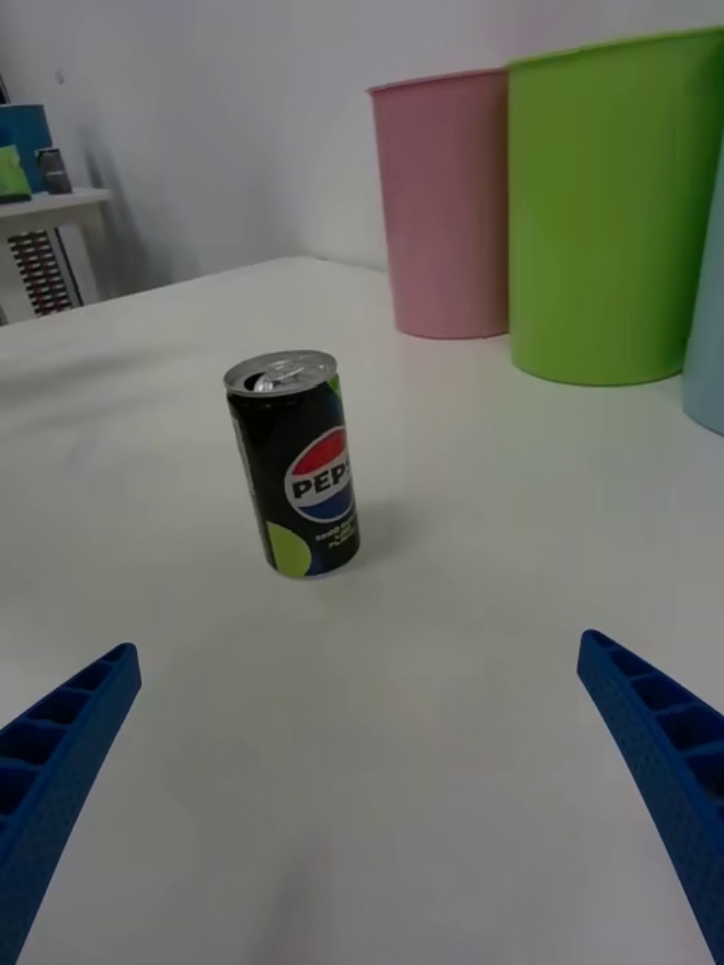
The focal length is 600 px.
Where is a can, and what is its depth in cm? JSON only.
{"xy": [290, 424], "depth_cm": 25.4}
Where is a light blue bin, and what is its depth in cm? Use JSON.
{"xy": [700, 343], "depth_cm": 38.3}
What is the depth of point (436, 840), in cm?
18.7
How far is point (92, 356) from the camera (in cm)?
68.3
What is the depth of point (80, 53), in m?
1.624
